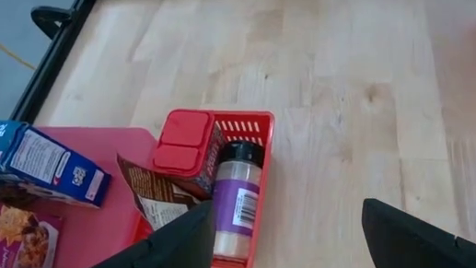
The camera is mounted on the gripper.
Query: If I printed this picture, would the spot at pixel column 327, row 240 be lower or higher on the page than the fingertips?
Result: In the picture, the spot at pixel column 327, row 240 appears lower than the fingertips.
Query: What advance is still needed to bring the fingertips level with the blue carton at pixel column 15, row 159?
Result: Around 0.134 m to go.
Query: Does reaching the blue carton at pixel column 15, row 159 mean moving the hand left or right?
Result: Easy: left.
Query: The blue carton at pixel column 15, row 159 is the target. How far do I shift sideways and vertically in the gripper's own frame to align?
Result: Shift 0.216 m left and 0.030 m down.
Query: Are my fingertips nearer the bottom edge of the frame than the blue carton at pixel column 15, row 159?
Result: Yes.
